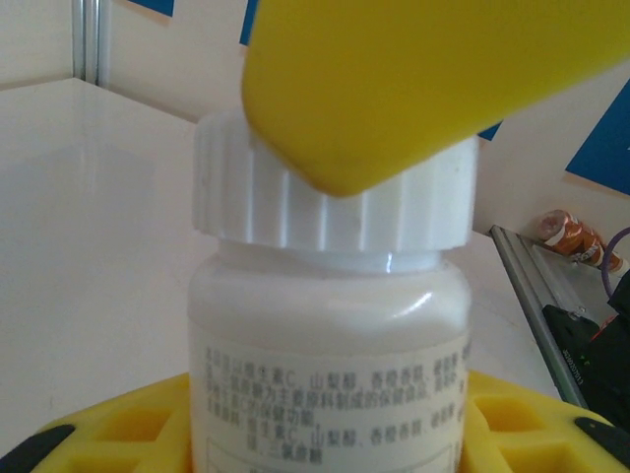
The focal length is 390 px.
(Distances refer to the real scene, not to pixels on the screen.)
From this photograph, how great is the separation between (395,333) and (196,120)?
676mm

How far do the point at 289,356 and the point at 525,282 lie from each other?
55.1cm

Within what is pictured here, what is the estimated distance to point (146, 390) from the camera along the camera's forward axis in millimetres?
73

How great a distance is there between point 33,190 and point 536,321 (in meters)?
0.546

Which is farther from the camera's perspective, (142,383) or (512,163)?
(512,163)

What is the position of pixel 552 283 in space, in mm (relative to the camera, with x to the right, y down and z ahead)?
(332, 66, 538)

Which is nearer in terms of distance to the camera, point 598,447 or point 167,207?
point 598,447

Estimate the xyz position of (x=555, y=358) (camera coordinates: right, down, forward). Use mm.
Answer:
(249, 127, 398)

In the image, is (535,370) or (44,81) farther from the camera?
(44,81)

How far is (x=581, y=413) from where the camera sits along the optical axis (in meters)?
0.065

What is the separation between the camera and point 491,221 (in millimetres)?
654

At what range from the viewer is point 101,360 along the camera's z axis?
0.791 ft

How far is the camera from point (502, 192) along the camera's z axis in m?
0.627

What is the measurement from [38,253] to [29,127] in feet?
0.753

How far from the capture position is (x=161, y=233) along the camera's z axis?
363 millimetres

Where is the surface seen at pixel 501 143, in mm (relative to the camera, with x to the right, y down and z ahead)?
(286, -142, 592)

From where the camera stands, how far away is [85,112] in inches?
20.25

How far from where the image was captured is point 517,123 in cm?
57.5

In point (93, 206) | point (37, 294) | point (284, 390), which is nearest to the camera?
point (284, 390)

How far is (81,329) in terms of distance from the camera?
10.01 inches

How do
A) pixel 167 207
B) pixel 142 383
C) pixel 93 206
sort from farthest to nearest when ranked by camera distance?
1. pixel 167 207
2. pixel 93 206
3. pixel 142 383

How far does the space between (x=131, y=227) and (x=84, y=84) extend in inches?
14.72

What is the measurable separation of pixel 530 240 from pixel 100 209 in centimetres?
62.8
